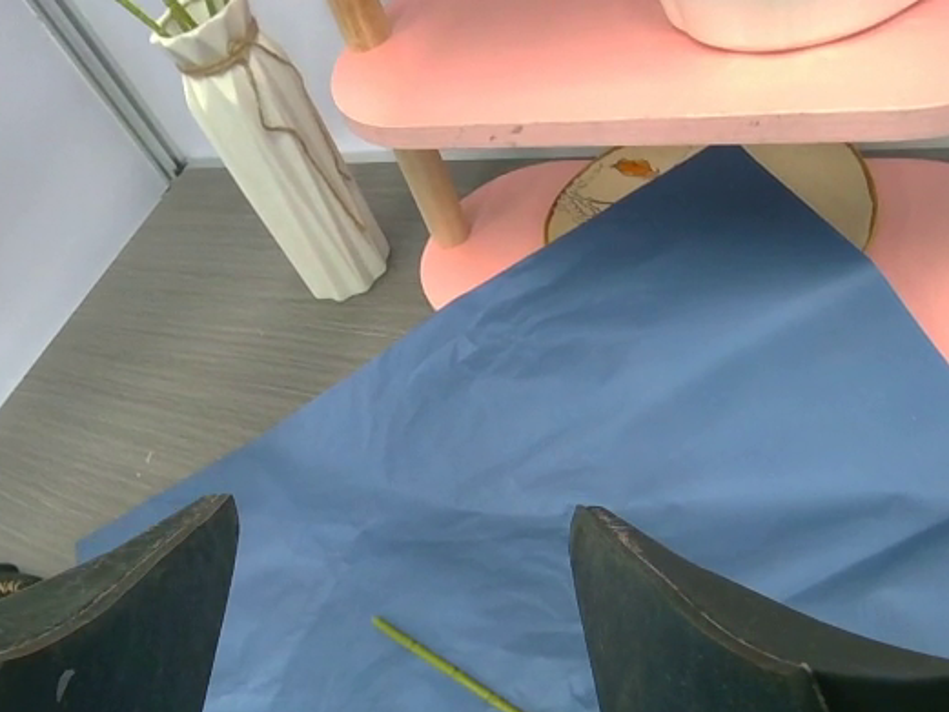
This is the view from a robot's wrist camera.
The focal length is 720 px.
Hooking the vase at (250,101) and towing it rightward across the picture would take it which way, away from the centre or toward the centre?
toward the centre
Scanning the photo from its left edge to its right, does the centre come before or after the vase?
after
